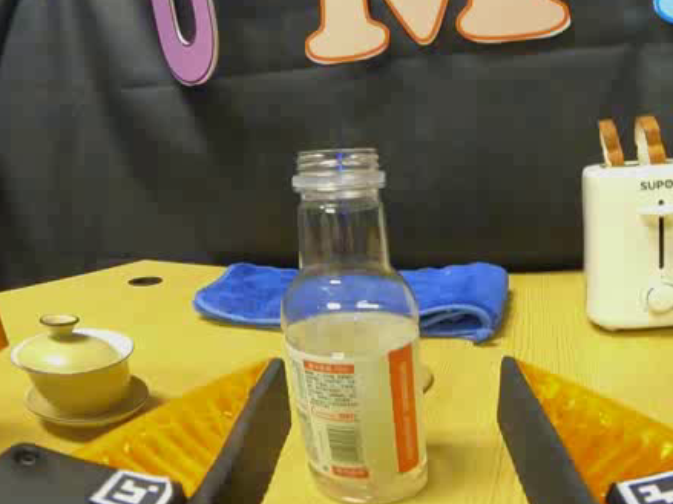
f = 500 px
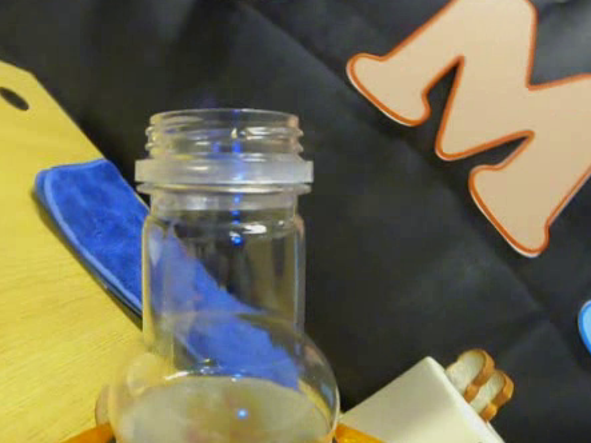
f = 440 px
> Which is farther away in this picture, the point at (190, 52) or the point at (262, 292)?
The point at (190, 52)
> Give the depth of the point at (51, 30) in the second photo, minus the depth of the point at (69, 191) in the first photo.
-35.9 cm
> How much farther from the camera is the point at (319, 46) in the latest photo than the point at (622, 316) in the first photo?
15.7 cm
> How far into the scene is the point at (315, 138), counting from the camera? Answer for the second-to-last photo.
About 65.7 cm
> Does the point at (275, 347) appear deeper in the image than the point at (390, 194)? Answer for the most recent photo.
No
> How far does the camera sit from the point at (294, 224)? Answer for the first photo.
About 72.9 cm
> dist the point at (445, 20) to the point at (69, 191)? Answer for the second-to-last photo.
About 81.5 cm
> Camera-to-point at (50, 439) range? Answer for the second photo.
About 17.7 cm
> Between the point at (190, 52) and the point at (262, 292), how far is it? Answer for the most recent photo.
About 55.0 cm
